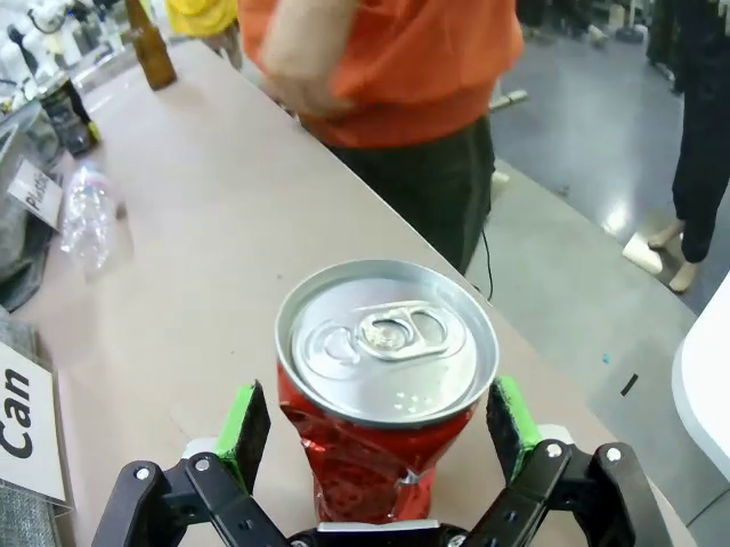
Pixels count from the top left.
In the comparison between point (x=75, y=389) and point (x=172, y=18), the closer to the camera is point (x=75, y=389).
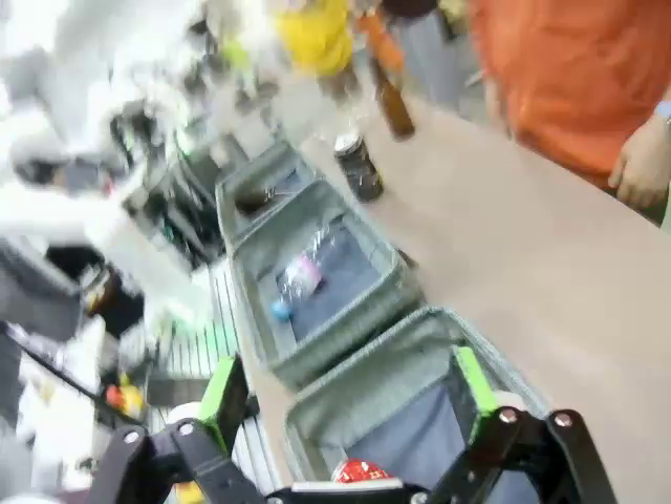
In the comparison between point (x=81, y=41) and point (x=540, y=242), the closer to the camera is point (x=540, y=242).
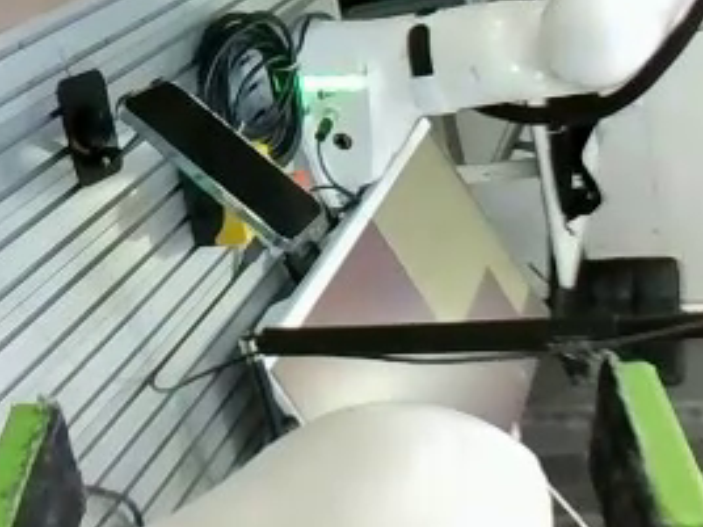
In the comparison between point (x=100, y=77) and point (x=271, y=58), the closer to the camera is point (x=100, y=77).
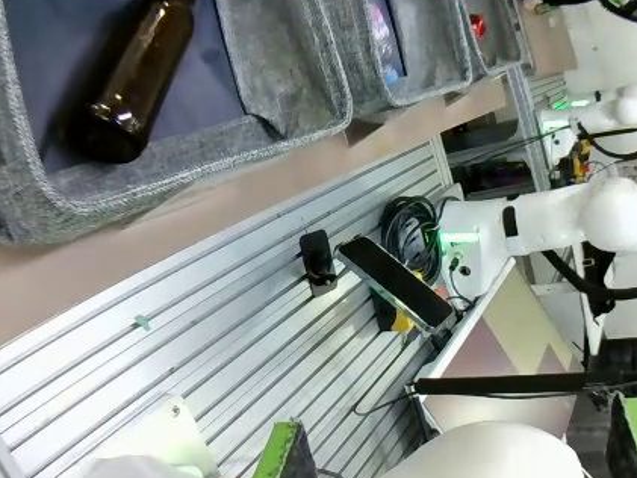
In the comparison between point (x=551, y=15) and point (x=217, y=322), the closer to the camera is point (x=217, y=322).
